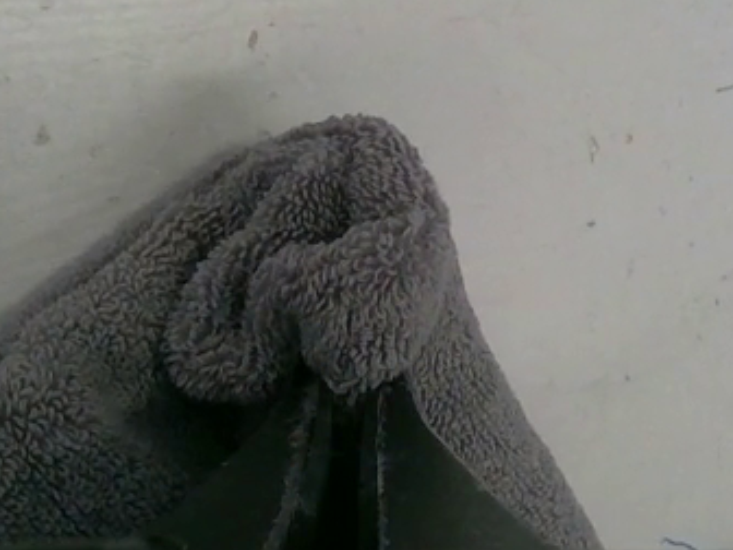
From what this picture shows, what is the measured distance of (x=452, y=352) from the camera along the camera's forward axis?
0.493ft

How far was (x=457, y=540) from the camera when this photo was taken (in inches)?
2.97

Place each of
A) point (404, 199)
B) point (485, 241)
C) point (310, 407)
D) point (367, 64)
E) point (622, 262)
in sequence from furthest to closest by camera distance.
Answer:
point (622, 262) → point (485, 241) → point (367, 64) → point (404, 199) → point (310, 407)

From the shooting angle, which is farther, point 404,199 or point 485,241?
point 485,241

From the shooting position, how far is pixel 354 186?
5.58 inches

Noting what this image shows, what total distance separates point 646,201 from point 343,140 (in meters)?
0.125

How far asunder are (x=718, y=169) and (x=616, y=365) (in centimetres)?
7.2

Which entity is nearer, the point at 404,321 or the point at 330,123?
the point at 404,321

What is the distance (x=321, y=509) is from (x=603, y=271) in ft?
0.538

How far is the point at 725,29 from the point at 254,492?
22.4cm

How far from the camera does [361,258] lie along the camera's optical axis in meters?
0.128

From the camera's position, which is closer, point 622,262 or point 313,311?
point 313,311

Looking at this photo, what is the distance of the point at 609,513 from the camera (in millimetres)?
246

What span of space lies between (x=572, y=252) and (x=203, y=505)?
15.7cm

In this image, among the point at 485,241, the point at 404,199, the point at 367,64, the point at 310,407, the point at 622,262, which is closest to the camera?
the point at 310,407

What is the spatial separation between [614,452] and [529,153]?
0.305ft

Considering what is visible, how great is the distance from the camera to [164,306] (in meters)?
0.146

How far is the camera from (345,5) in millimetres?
176

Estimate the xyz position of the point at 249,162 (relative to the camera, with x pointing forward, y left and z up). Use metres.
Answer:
(0.152, 0.021, 0.020)

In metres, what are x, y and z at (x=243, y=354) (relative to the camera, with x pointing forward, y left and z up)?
(0.134, 0.019, -0.012)

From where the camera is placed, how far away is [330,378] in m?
0.126

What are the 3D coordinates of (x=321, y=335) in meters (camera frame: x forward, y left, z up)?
(0.124, 0.006, -0.009)

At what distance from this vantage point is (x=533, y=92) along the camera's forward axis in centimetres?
20.9
